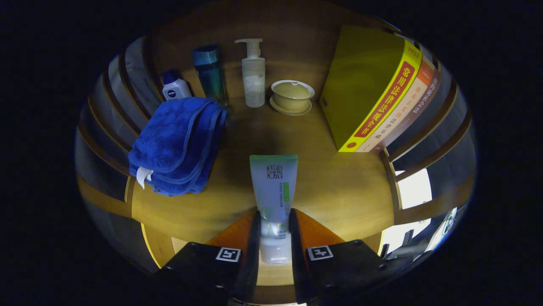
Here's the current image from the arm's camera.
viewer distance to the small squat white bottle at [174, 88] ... 0.204 meters
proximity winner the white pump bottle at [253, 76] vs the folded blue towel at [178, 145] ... the folded blue towel
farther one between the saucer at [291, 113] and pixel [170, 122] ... the saucer at [291, 113]
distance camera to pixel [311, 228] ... 0.094 meters
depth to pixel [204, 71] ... 0.184 meters
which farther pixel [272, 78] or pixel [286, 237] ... pixel [272, 78]
